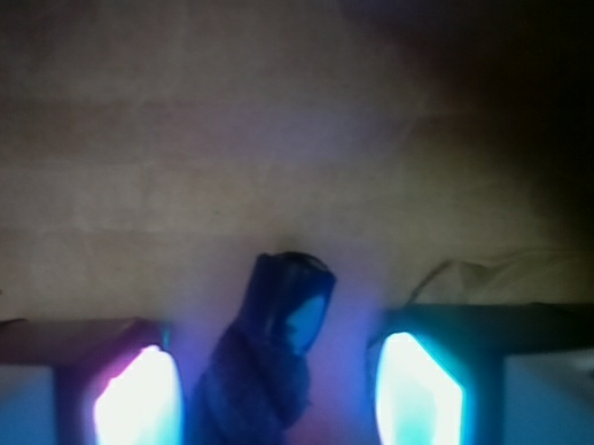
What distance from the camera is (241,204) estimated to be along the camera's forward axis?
0.064 metres

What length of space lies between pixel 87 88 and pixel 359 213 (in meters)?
0.052

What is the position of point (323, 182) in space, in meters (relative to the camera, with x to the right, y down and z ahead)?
(0.005, -0.007, 0.066)

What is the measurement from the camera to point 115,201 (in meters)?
0.062

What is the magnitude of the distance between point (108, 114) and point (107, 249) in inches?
0.91

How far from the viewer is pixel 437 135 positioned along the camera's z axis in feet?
0.219

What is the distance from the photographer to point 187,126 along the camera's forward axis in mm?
63

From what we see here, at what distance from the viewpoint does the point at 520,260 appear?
0.071m

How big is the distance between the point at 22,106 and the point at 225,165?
3.7cm

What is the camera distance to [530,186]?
70mm

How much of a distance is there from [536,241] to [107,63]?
0.083m

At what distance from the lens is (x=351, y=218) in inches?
2.62

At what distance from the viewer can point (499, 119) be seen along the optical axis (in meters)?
0.067

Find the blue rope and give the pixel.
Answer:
[263, 371]

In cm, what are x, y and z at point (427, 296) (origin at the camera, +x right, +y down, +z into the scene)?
(2.3, 1.3, 6.9)
